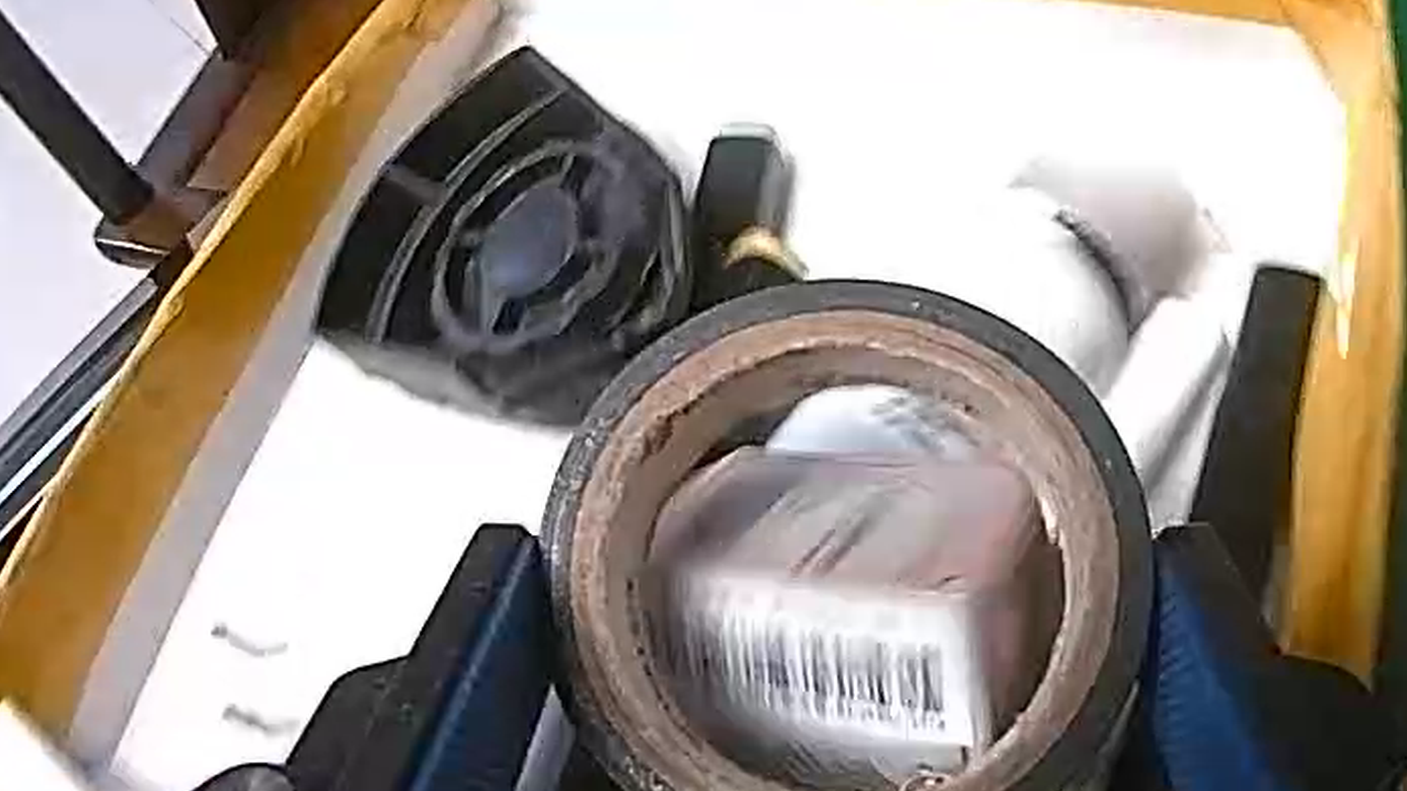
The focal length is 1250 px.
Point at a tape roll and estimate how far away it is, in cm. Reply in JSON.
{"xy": [631, 745], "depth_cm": 10.3}
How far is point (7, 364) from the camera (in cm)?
135.4
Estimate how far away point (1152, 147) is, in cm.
20.2
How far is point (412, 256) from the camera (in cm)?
20.0
